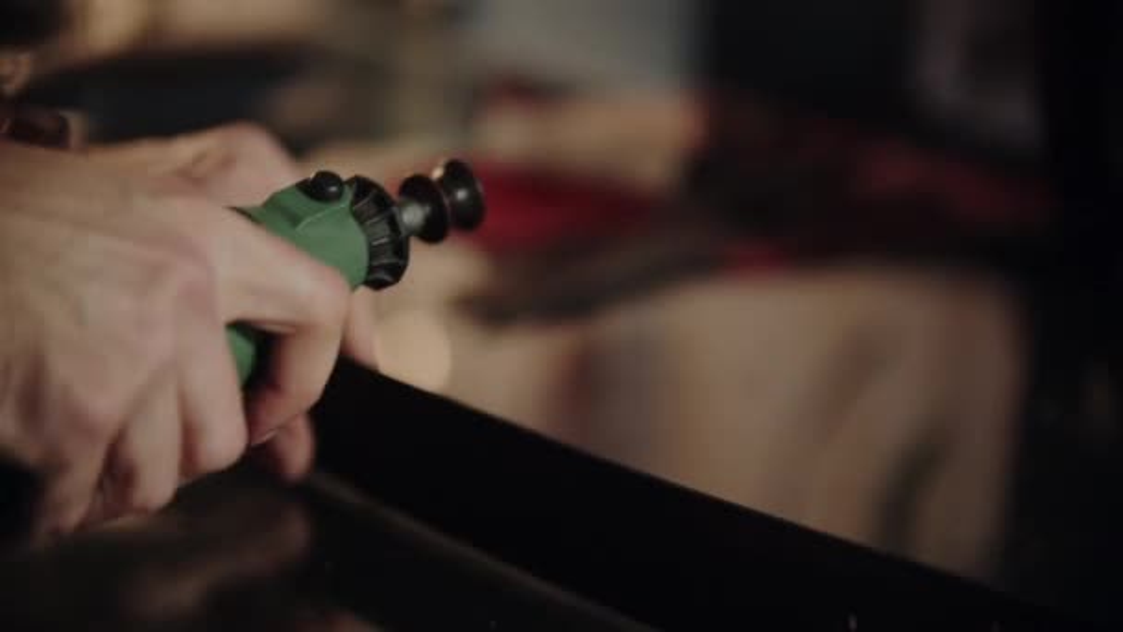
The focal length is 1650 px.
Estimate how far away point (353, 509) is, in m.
0.71
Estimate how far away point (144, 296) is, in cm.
51.9
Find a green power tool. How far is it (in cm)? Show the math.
Position in the image: (362, 230)
Endpoints: (228, 329), (473, 176)
Size in pixels = sqrt((473 - 228)^2 + (329 - 176)^2) = 289 px
Actual size ≈ 10.5 cm
Distance = focal length * actual size / size in pixels = 1650 * 10.5 / 289 = 59.9 cm
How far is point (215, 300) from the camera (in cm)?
53.4
